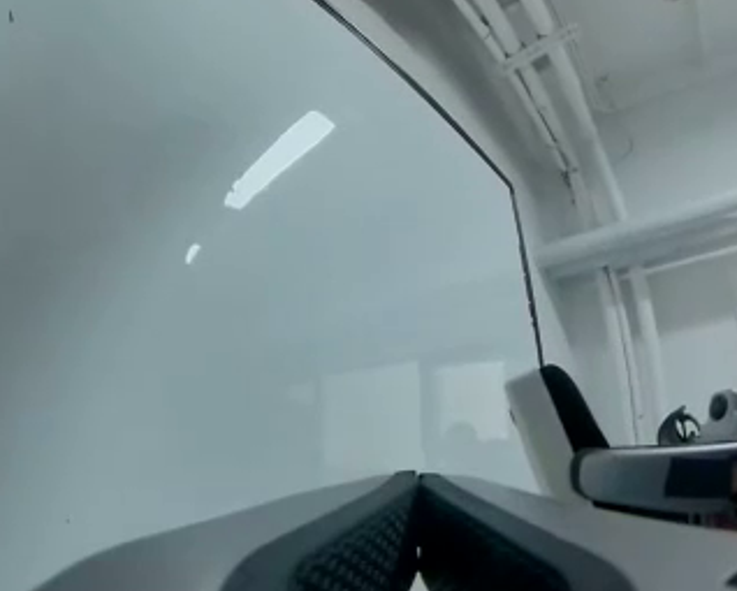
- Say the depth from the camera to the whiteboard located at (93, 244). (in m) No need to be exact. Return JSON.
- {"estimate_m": 0.17}
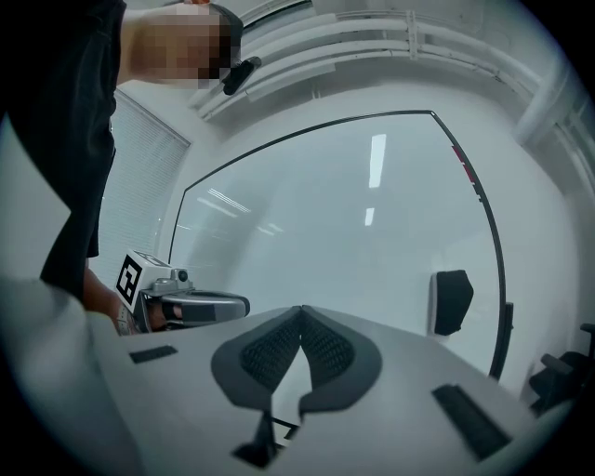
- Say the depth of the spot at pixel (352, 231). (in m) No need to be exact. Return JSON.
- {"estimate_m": 0.28}
